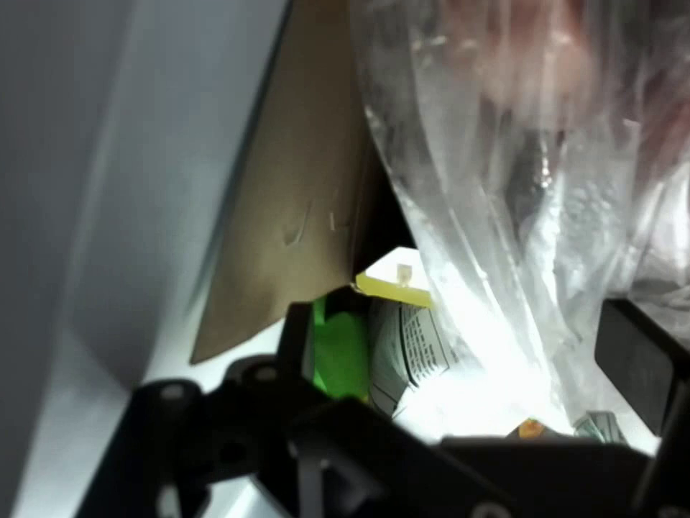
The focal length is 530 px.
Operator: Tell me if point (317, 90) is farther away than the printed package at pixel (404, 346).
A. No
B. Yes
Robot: A
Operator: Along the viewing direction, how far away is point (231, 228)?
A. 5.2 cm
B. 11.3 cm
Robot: B
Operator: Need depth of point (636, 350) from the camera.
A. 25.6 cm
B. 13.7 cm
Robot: B
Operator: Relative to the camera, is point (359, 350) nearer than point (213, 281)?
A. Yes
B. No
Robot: B
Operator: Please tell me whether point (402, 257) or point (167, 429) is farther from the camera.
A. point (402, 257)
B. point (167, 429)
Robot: A
